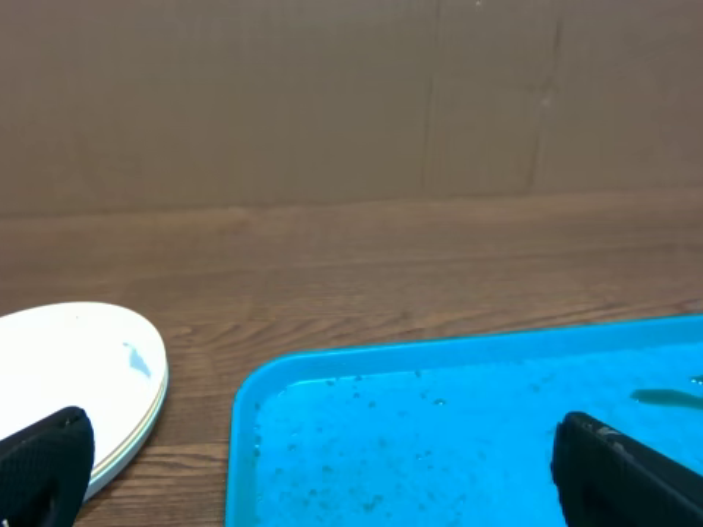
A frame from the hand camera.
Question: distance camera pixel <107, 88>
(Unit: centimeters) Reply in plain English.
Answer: I'd say 52.1 centimeters.

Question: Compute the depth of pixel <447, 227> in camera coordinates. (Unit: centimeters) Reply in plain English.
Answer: The camera is 54.9 centimeters from pixel <447, 227>.

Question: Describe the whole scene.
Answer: A bright blue tray with drops of liquid on it sits on a brown wood-grain surface, with a dark green shape at its right side. A stack of round white plates is partly visible on the left, and a plain brown wall stands behind. Two dark gripper fingers reach in from the lower left and lower right.

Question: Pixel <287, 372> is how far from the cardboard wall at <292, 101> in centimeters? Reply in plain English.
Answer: Best guess: 34.9 centimeters.

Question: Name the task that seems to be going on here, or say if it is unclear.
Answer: Unclear, possibly handling or cleaning dishes

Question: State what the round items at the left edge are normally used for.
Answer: Serving food

